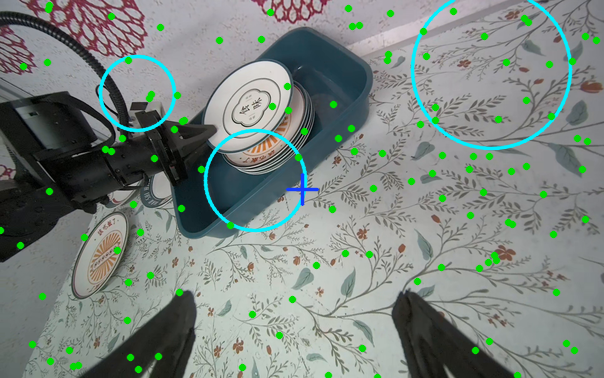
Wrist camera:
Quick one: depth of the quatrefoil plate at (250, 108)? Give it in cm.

37.3 centimetres.

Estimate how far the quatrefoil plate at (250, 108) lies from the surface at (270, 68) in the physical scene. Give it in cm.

7.3 centimetres.

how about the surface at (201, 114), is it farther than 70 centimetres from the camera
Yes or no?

No.

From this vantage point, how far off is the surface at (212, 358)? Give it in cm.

29.1 centimetres.

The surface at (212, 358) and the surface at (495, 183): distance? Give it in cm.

41.1 centimetres.

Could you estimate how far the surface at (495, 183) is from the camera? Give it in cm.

23.4 centimetres.

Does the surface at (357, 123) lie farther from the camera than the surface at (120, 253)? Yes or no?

No.

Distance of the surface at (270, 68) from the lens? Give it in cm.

36.8 centimetres.

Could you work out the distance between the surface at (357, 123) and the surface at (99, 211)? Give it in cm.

73.0 centimetres.

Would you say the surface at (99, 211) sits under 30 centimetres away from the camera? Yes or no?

No.

